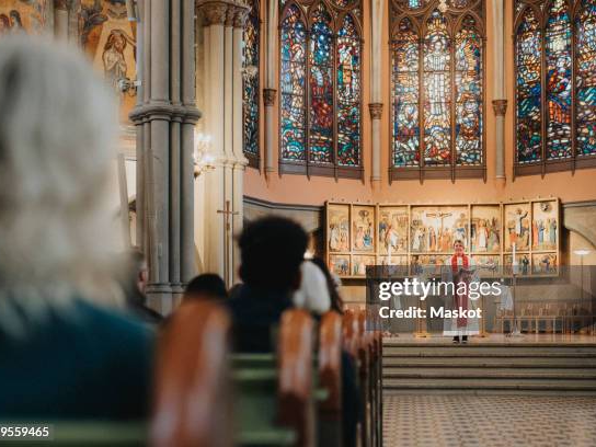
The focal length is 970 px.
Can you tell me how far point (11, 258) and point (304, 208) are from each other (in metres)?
22.7

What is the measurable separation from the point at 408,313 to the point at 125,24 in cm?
739

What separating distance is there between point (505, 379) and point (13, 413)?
14039mm

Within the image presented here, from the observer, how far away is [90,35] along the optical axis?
1703cm

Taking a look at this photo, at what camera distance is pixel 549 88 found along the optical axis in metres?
24.6

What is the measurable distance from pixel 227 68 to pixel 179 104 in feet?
25.1

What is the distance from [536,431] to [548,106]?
15.8 meters

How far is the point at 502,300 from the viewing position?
1825 centimetres

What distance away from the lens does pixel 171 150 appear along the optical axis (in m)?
11.7

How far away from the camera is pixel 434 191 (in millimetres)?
25160

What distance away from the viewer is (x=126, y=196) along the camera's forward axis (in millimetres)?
9287

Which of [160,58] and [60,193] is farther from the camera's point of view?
[160,58]

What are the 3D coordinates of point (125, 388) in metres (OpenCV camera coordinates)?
(-0.19, 0.19, 1.10)

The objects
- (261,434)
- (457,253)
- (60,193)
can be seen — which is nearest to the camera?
(60,193)

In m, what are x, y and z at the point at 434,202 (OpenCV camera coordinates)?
(3.42, -0.53, 24.29)

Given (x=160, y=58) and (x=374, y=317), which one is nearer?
(x=160, y=58)

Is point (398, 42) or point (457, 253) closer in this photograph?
point (457, 253)

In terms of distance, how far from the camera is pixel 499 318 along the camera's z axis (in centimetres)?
1836

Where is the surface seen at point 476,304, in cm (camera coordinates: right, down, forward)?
(324, 146, 1763)

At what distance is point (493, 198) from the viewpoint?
975 inches

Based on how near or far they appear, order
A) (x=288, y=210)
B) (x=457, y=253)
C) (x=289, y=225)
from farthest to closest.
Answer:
(x=288, y=210) → (x=457, y=253) → (x=289, y=225)

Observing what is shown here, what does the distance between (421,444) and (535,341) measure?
23.9ft

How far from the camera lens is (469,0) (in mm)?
25496
